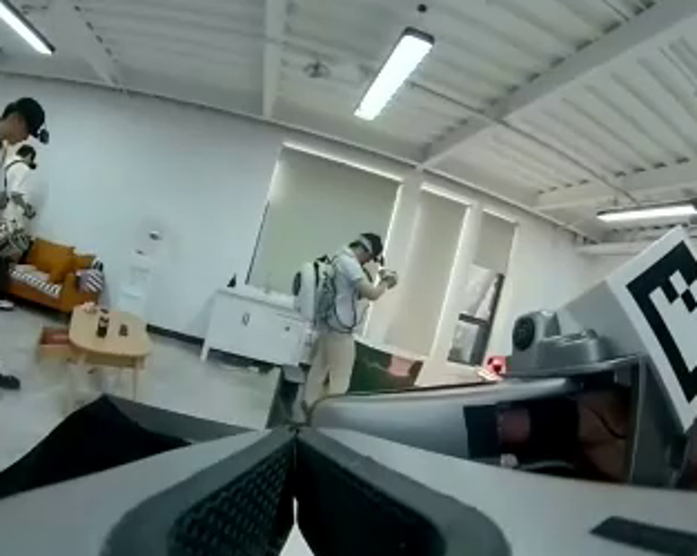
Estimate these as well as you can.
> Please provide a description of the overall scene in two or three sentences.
The photo shows a tilted view of a bright indoor room with white walls, a white ceiling with exposed beams, and long ceiling lights. Several people wearing dark caps are present, and one near the centre carries a pack with cables on the back. An orange sofa, a light wooden table and a white cabinet stand in the background, while dark gripper fingers occupy the bottom of the view.
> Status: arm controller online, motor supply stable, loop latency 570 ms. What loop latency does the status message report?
570 ms
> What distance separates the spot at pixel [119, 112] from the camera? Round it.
~318 cm
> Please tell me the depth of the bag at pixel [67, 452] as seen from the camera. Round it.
~35 cm
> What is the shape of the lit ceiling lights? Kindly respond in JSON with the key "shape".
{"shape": "long rectangle"}
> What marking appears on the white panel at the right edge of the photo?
A black-and-white square fiducial pattern
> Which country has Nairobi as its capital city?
Kenya
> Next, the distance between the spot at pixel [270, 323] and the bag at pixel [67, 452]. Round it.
~309 cm
